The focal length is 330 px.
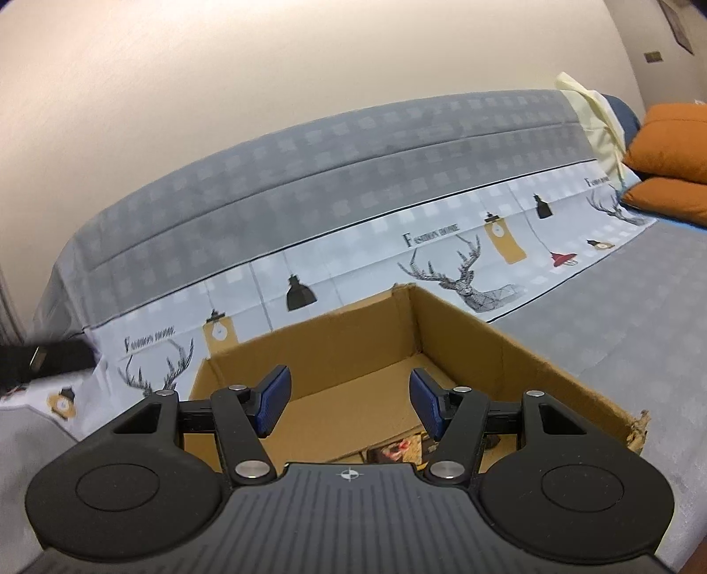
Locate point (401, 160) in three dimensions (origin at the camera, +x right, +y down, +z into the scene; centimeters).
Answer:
(10.9, -29.2, 66.7)

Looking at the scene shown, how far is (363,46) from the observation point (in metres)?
0.73

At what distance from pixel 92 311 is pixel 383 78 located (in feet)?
3.06

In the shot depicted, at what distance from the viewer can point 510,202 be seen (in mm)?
689

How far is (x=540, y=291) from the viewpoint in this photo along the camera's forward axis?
0.54 metres

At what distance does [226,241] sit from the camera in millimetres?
615

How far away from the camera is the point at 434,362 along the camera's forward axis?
0.41 metres

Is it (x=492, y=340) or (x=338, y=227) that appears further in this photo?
(x=338, y=227)

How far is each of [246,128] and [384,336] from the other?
2.110ft

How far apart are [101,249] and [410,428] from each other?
2.319 ft

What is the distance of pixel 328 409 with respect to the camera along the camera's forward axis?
388 mm

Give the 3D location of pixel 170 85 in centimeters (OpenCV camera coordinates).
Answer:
(-48.5, -56.6, 65.7)

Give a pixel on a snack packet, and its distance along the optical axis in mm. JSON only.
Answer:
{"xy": [398, 450], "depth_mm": 287}

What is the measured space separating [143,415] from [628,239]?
3.015ft

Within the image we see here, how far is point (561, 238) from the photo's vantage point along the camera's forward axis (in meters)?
0.67

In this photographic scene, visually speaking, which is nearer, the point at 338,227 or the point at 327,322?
the point at 327,322

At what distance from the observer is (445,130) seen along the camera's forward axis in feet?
2.24

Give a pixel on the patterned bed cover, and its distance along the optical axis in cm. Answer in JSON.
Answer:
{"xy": [486, 247], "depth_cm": 65.2}

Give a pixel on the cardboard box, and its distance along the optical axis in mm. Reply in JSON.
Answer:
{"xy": [336, 349], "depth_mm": 415}

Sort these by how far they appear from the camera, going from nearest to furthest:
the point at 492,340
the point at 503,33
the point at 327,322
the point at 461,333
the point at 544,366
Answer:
the point at 544,366 → the point at 492,340 → the point at 461,333 → the point at 327,322 → the point at 503,33
